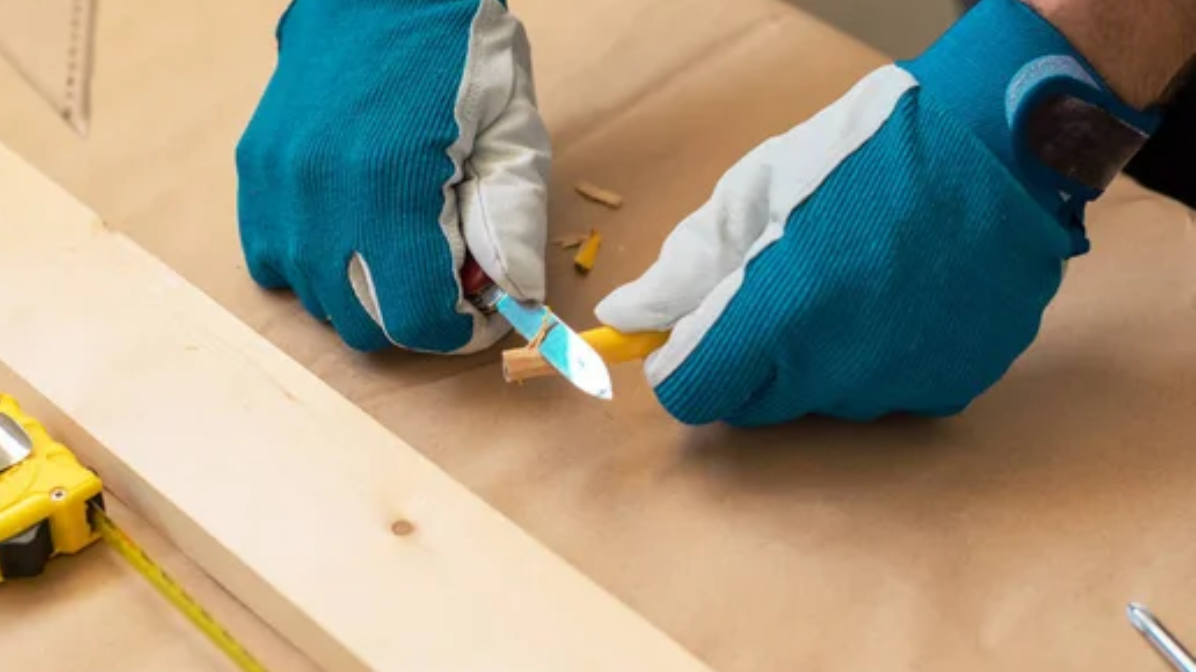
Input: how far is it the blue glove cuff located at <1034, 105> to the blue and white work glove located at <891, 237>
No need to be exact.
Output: 65 mm
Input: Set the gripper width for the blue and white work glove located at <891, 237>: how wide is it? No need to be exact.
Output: 106 mm
